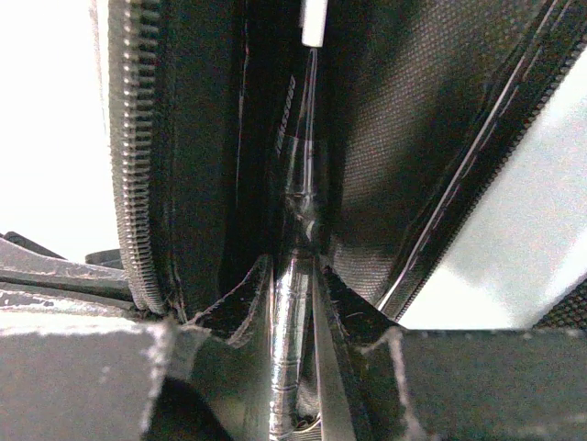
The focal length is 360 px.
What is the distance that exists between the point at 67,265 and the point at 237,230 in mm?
55

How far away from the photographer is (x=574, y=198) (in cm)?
7.4

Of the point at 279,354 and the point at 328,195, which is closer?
the point at 328,195

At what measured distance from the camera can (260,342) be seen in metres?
0.083

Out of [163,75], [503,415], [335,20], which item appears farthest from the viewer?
[335,20]

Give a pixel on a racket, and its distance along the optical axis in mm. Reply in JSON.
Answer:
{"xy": [298, 231], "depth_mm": 125}

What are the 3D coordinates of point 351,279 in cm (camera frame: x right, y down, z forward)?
(2.1, 2.4, 13.4)

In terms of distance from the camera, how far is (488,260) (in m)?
0.095

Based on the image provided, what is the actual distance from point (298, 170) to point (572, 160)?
71mm

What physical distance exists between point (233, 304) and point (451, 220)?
0.213 ft

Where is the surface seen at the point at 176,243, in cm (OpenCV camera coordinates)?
(-3.0, 0.7, 9.1)

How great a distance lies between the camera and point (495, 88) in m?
0.081

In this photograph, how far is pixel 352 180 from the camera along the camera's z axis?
4.50 inches

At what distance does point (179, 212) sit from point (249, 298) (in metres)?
0.029

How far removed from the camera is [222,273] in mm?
128

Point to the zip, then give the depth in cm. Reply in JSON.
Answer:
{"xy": [138, 184], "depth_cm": 7.5}

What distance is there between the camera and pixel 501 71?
0.078 metres

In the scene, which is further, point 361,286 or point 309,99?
point 361,286

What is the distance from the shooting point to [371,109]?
0.334ft
